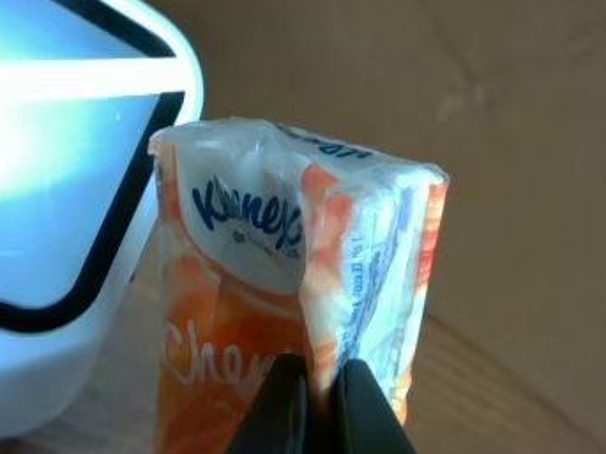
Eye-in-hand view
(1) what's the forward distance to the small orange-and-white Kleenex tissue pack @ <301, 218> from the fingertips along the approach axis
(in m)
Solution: 0.006
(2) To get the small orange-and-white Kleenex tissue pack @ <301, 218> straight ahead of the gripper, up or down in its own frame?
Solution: up
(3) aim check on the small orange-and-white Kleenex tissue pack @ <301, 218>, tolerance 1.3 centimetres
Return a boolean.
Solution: False
